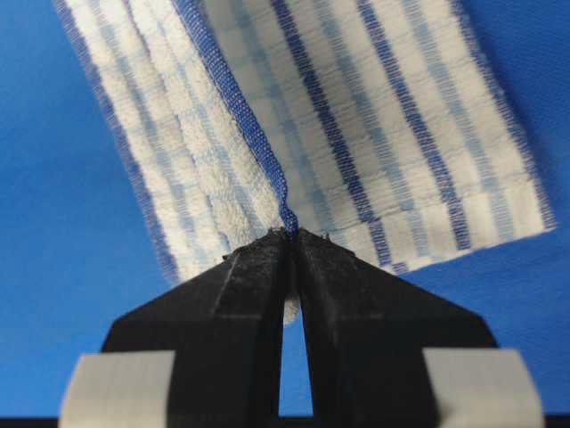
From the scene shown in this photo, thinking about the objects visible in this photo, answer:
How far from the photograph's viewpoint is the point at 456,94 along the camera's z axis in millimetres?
182

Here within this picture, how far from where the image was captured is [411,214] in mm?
193

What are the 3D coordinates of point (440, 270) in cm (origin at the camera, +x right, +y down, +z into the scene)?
(5.4, 1.6, 19.6)

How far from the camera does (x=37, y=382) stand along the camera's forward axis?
9.76 inches

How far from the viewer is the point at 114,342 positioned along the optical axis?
0.257 feet

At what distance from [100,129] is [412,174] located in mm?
117

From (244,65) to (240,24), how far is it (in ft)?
0.04

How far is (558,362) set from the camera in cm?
19.1

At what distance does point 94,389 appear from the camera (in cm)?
6.9

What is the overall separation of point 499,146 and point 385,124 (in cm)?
3.6

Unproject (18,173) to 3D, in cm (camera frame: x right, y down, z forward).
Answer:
(-10.7, -2.0, 23.6)

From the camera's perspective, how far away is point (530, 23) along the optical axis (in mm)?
182

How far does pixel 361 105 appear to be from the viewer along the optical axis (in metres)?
0.19

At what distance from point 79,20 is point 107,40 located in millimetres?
15

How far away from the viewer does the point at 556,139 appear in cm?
18.6

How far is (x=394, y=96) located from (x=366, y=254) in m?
0.05

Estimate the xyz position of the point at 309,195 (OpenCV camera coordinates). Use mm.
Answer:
(10, -9, 200)

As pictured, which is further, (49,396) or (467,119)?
(49,396)

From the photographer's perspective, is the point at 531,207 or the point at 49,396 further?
the point at 49,396
